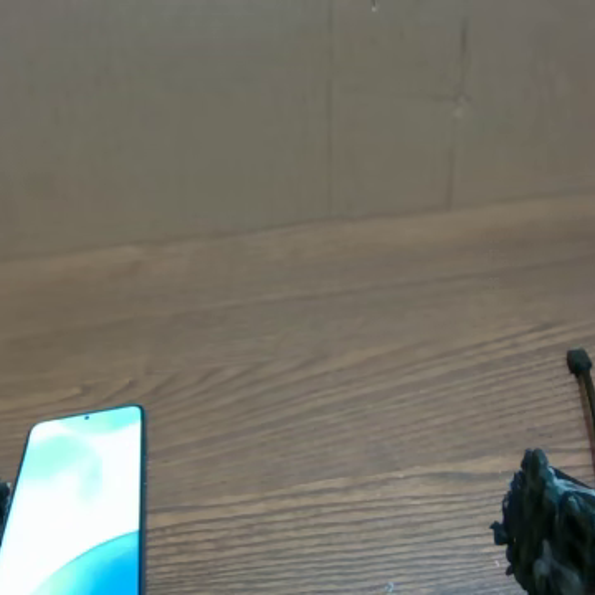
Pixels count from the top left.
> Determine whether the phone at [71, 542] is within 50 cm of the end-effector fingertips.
yes
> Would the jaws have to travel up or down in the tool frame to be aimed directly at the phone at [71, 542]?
down
